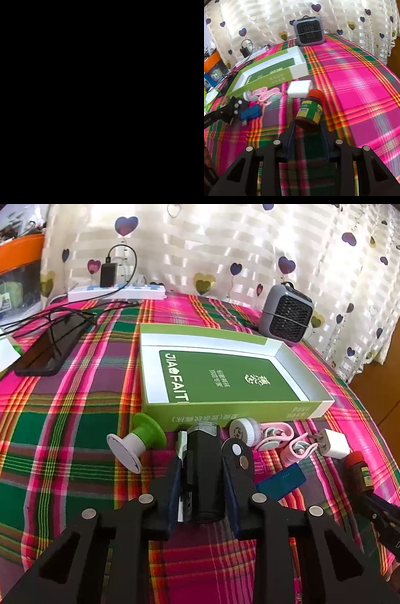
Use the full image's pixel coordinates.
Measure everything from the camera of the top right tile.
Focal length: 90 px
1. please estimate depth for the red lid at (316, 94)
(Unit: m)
Somewhere near 0.132 m.
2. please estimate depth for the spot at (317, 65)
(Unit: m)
Somewhere near 0.229 m.
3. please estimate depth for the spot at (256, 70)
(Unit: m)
Somewhere near 0.314 m.
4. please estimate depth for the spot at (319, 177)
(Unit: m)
Somewhere near 0.079 m.
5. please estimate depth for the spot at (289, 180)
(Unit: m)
Somewhere near 0.083 m.
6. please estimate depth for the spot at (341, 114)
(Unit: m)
Somewhere near 0.129 m.
